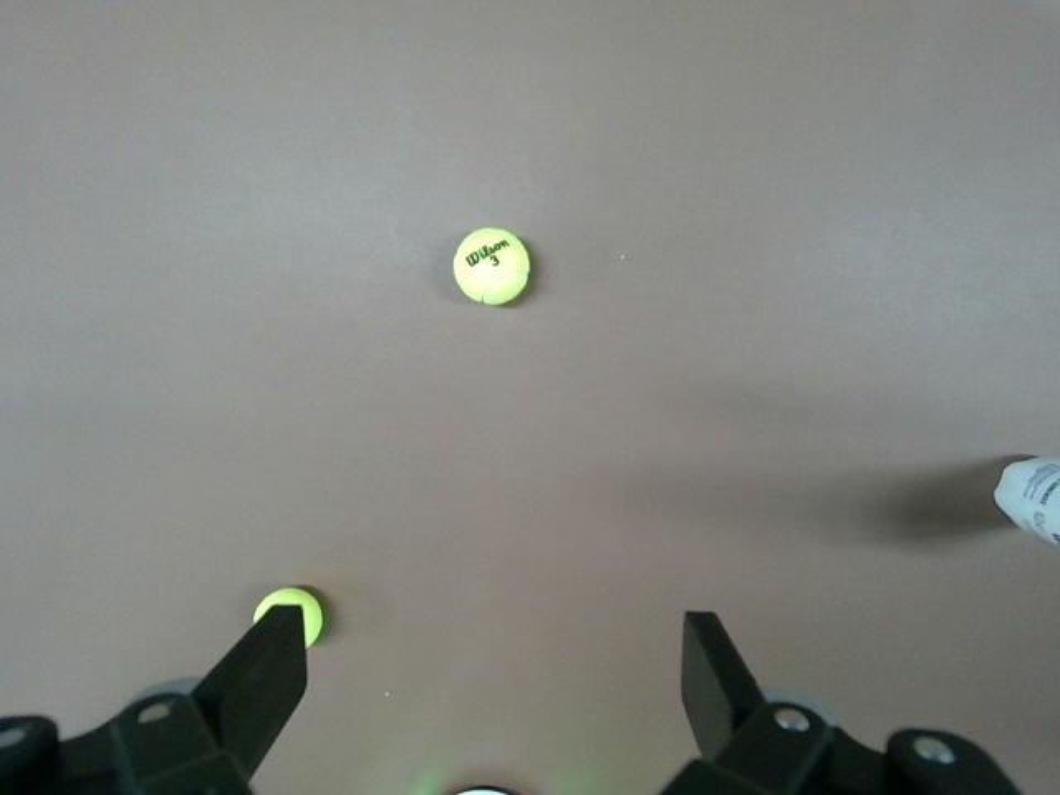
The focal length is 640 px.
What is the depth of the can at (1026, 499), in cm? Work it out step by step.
Physical size: about 6.9 cm
Edge pixels: (1026, 459), (1026, 530)
Size in the image = 530 - 459 = 71 px
Distance = focal length * physical size / size in the image = 640 * 6.9 / 71 = 62.2 cm
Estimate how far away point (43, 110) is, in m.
0.621
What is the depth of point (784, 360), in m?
0.620
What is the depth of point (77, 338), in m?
0.657
